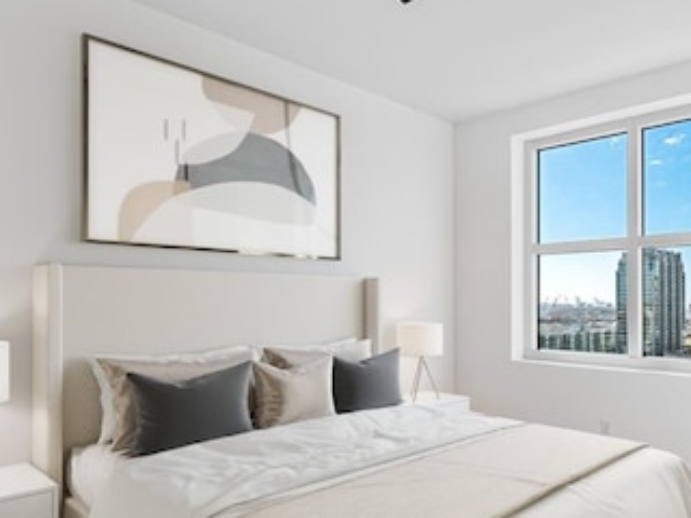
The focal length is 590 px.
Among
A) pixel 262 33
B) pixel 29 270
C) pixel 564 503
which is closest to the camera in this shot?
pixel 564 503

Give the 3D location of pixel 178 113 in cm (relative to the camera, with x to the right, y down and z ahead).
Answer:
(-85, -76, 334)

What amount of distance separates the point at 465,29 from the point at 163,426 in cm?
254

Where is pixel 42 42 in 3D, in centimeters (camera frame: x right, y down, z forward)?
(-135, -98, 301)

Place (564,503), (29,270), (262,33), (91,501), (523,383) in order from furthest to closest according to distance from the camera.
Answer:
(523,383) > (262,33) > (29,270) > (91,501) > (564,503)

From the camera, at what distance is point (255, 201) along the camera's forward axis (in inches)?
142

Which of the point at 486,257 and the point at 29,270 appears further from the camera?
the point at 486,257

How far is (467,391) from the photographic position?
4.70 meters

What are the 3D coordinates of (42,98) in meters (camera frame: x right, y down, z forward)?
(-1.35, -0.72, 2.99)

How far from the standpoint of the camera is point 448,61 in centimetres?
373

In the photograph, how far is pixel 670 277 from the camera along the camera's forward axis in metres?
3.74

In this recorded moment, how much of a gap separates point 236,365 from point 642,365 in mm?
2737

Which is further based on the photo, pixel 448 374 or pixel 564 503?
pixel 448 374

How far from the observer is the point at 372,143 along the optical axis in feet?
14.3

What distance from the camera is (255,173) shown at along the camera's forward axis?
11.9 ft

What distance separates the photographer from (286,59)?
151 inches

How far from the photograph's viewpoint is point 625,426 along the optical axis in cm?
365

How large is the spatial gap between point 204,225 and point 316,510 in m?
2.04

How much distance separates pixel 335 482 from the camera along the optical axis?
197 centimetres

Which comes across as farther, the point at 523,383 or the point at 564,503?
the point at 523,383

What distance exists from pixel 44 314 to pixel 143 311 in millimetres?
435

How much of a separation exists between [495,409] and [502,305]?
0.82 meters

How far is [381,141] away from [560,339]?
204 cm
